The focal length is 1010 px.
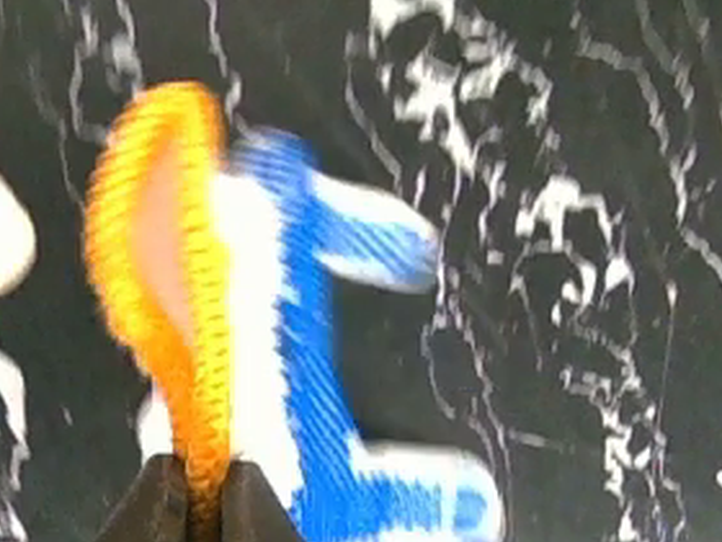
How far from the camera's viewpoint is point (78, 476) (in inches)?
11.40

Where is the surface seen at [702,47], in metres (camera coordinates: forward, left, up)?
(0.360, -0.111, 0.073)

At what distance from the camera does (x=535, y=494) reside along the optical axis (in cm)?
32.2

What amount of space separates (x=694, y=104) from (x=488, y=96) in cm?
7.0

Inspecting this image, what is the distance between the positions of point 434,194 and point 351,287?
0.132 feet

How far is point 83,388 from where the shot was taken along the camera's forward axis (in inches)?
11.57

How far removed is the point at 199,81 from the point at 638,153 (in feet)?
0.47

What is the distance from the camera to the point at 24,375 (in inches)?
11.43

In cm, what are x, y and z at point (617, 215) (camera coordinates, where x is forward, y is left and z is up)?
(34.3, -8.1, 1.7)

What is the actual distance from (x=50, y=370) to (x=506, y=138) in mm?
162

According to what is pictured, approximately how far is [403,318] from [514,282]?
3.8cm

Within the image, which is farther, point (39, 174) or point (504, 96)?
point (504, 96)

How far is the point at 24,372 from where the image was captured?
0.953ft

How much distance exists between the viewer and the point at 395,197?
0.33 metres

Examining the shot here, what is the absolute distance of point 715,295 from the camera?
347 mm

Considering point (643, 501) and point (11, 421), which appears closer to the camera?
point (11, 421)

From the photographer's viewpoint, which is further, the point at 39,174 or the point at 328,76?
the point at 328,76

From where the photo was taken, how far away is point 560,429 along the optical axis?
328 millimetres

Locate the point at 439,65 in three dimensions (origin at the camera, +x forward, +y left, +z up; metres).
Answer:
(0.337, -0.024, 0.065)

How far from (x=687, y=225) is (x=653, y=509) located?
0.09 m

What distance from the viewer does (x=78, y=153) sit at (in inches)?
11.99
